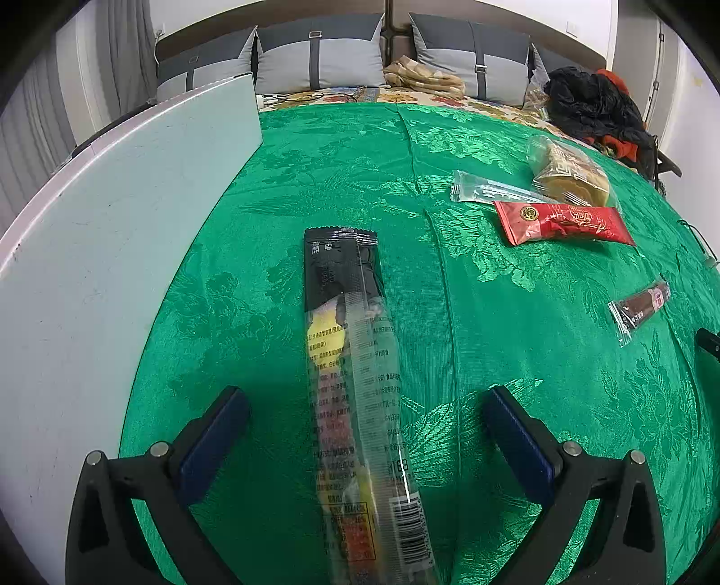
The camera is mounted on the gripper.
Depth estimate for the surface at x=392, y=135, please. Round it.
0.29 m.

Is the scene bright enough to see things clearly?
Yes, the scene is brightly and fairly evenly lit, so the objects are easy to make out.

From where the camera sits, does the surface at x=451, y=243 lie nearer than the green cloth at x=495, y=315?
No.

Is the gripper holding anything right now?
No, its jaws are open and nothing is gripped, though a long clear packet lies between them.

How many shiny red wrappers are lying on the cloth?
There is one red wrapper on the cloth.

